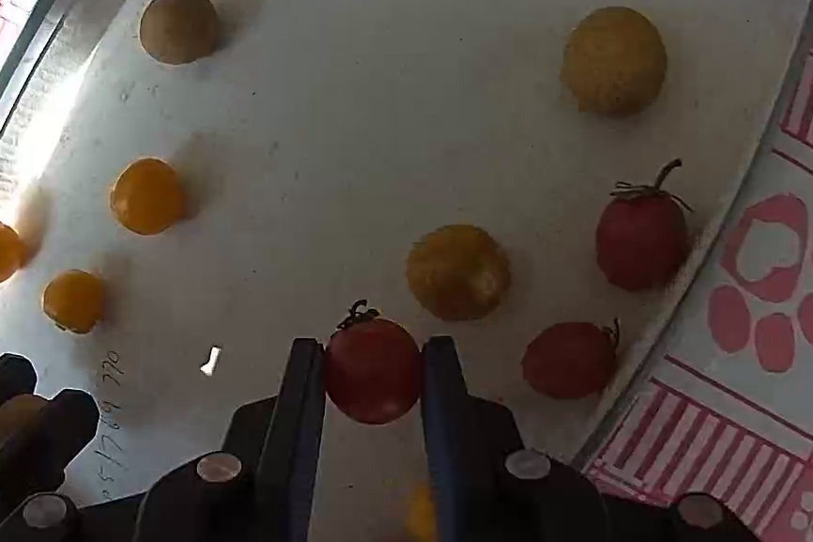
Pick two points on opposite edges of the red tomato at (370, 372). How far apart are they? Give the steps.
Physical span ≈ 2.2 cm
Edges: (345, 414), (400, 326)
Apparent span = √((400 − 345)² + (414 − 326)²) = 104 px
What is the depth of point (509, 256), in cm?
13.9
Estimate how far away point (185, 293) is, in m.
0.166
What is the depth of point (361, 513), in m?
0.141
